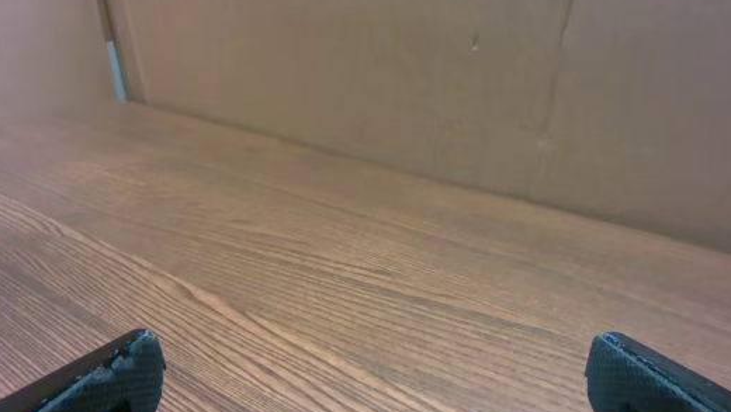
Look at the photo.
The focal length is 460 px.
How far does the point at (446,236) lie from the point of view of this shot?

The point at (446,236) sits about 52.7 cm away.

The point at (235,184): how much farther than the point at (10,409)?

I'd say 56.9 cm.

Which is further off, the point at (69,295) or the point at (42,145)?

The point at (42,145) is more distant.

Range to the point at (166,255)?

The point at (166,255) sits about 46.8 cm away.

